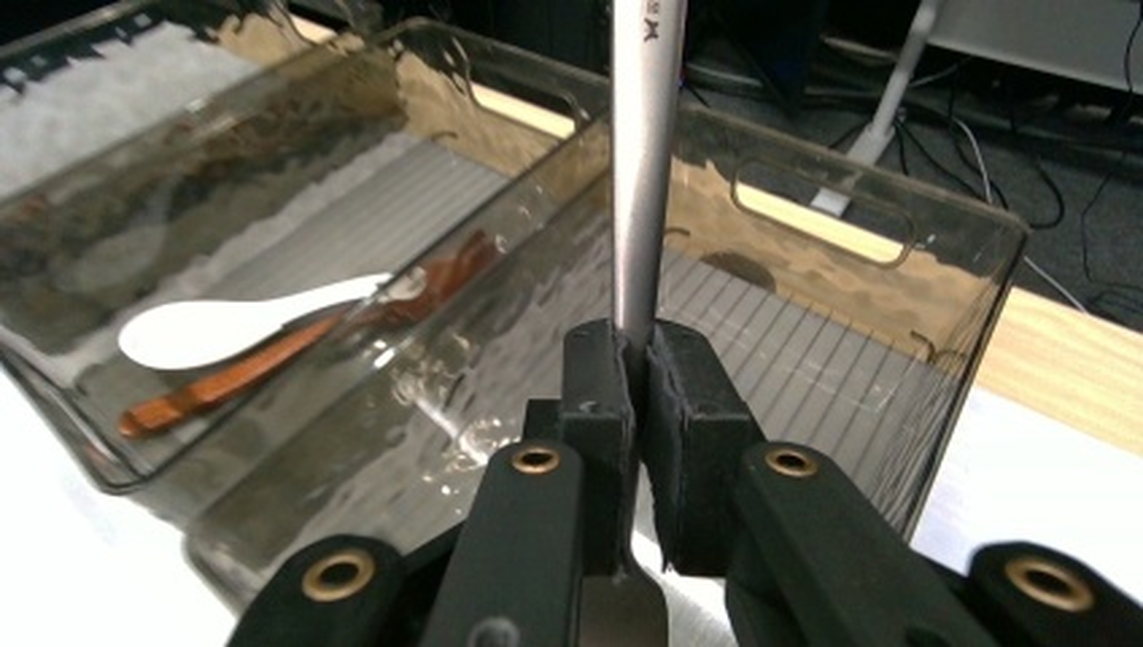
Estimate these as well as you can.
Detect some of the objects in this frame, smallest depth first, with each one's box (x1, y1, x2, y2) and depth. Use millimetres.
white plastic spoon: [119, 272, 426, 369]; 275 mm
clear plastic bin: [189, 111, 1027, 607]; 281 mm
clear plastic bin: [0, 0, 310, 197]; 377 mm
clear plastic bin: [0, 22, 607, 523]; 380 mm

